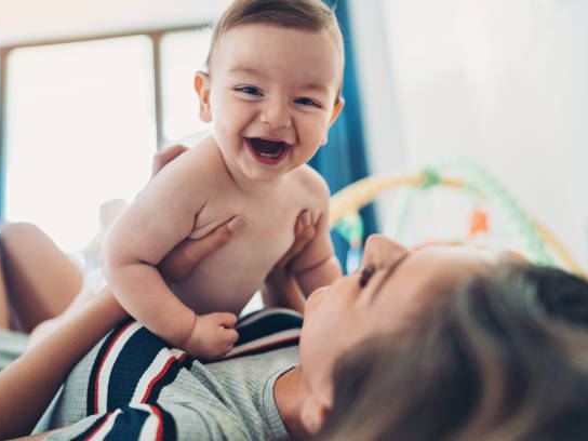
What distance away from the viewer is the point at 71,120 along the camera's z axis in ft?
10.8

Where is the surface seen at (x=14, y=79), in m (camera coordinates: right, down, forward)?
(-2.04, -1.03, 3.85)

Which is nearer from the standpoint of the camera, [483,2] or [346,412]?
[346,412]

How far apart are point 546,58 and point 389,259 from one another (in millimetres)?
1705

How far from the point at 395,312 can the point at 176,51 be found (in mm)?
3729

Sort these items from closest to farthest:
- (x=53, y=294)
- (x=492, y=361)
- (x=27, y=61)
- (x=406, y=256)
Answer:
(x=492, y=361), (x=406, y=256), (x=53, y=294), (x=27, y=61)

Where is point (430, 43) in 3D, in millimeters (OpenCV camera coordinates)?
(747, -965, 2861)

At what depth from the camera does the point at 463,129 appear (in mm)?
2735

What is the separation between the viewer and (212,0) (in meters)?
3.60

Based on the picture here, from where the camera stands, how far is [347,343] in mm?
466

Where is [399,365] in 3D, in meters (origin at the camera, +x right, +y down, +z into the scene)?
(0.08, 0.10, 0.38)

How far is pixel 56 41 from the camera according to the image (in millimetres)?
3843

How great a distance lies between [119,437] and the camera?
1.43ft

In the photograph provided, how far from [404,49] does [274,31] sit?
2.57 meters

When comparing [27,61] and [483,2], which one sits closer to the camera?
[483,2]

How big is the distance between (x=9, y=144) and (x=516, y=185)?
10.6ft

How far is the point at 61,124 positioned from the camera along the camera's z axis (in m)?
3.31

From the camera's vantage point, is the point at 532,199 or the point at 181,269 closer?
the point at 181,269

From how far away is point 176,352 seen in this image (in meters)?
0.64

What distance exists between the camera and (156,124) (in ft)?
11.9

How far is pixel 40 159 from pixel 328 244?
273 cm

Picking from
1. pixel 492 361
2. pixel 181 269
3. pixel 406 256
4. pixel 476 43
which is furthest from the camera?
pixel 476 43

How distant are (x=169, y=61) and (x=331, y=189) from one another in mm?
1603
